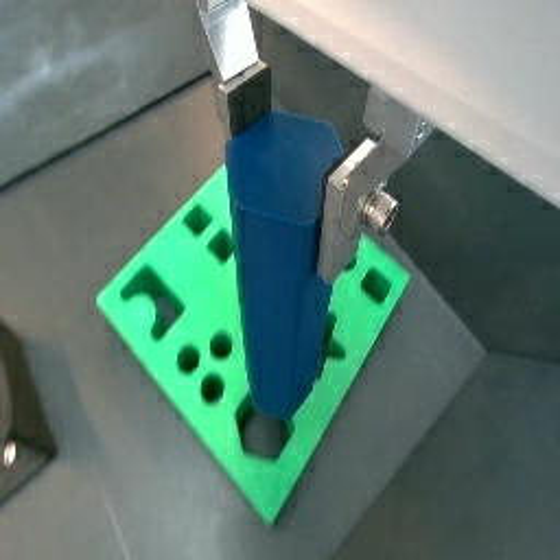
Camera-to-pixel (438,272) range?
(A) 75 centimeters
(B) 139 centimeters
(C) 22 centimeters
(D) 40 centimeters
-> D
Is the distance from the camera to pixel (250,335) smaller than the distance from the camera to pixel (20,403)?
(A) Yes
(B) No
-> A
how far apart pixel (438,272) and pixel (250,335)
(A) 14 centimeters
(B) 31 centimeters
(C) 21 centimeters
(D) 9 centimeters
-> B
